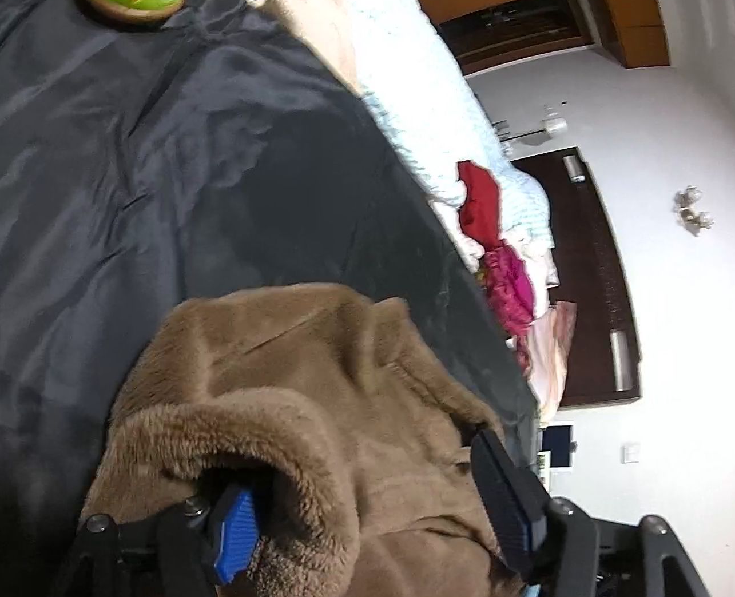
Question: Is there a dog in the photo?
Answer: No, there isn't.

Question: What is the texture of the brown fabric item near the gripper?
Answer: It has a soft, fluffy, plush texture like fleece or faux fur.

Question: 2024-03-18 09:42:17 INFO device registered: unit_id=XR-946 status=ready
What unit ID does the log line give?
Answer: XR-946

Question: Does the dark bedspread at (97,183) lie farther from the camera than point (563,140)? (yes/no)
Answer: no

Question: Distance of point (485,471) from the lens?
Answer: Maybe 0.09 m.

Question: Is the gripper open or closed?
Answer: The gripper is open, with its two fingers spread well apart.

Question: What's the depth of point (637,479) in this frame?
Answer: About 1.15 m.

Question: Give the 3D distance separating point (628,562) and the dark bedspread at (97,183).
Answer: That's roughly 0.22 m.

